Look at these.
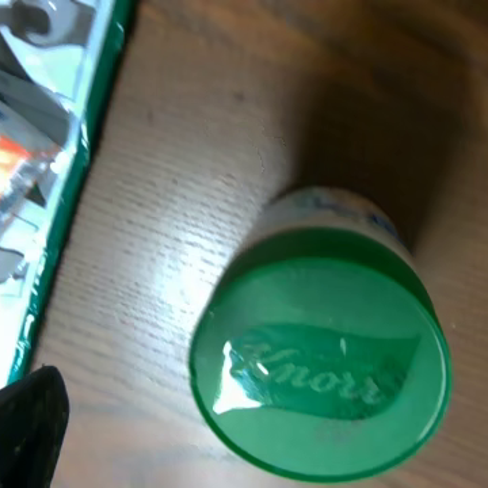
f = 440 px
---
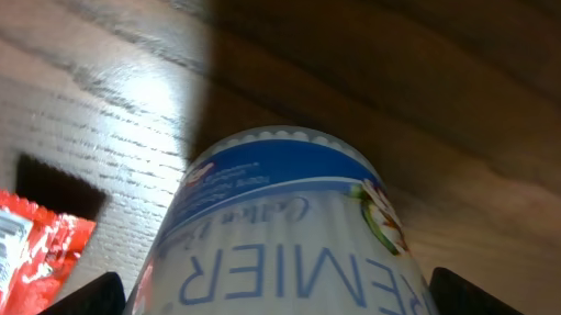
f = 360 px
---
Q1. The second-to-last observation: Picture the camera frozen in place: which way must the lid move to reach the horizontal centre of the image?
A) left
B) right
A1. A

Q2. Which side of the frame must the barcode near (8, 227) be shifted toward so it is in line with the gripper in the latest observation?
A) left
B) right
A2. B

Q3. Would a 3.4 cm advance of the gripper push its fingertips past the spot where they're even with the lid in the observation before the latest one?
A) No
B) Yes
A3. B

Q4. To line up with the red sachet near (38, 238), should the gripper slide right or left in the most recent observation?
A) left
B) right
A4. A

